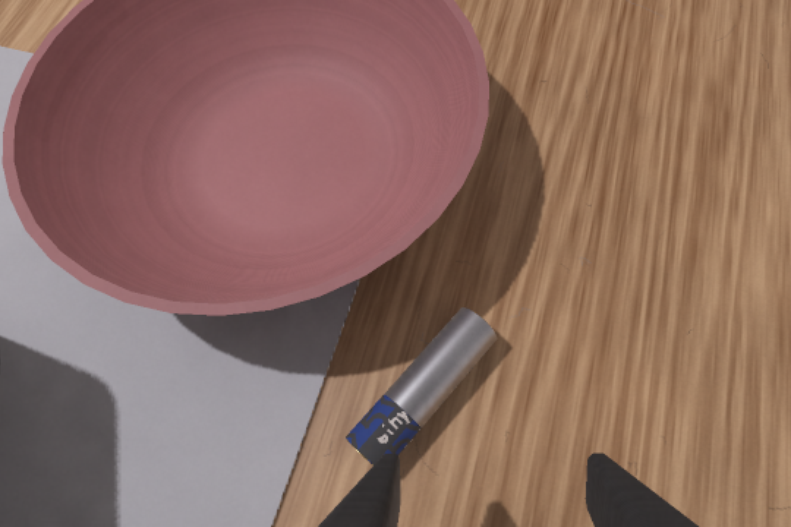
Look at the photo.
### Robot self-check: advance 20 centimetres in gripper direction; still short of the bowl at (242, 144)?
Nope

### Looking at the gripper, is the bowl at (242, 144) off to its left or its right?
Left

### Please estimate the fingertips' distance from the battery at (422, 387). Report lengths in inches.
About 1.6 inches

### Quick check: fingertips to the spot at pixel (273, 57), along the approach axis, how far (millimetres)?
About 108 millimetres

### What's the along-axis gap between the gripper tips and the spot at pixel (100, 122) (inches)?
About 3.0 inches

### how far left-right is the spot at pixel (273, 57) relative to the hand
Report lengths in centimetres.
Left 7.5 centimetres

